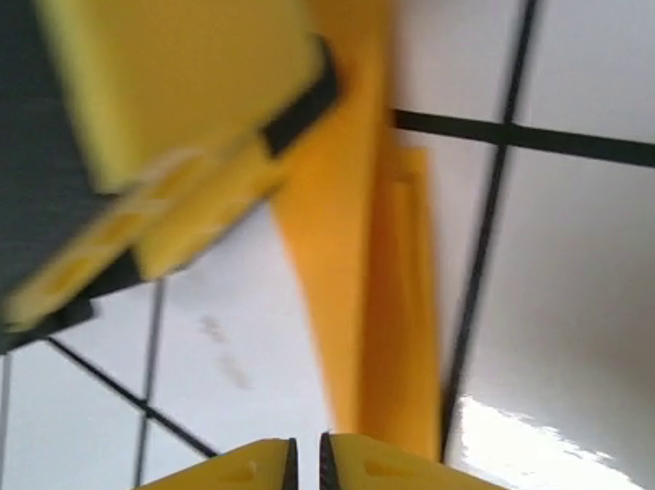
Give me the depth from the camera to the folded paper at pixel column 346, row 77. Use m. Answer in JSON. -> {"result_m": 0.141}
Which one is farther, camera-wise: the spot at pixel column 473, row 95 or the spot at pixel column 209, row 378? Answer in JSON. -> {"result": "spot at pixel column 209, row 378"}
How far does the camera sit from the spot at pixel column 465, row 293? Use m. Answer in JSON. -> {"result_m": 0.129}
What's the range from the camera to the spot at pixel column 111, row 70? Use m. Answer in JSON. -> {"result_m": 0.077}
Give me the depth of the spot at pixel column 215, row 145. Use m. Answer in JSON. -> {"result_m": 0.091}
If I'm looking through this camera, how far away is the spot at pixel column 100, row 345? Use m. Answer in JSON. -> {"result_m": 0.219}
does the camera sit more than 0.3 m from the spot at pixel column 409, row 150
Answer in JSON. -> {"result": false}
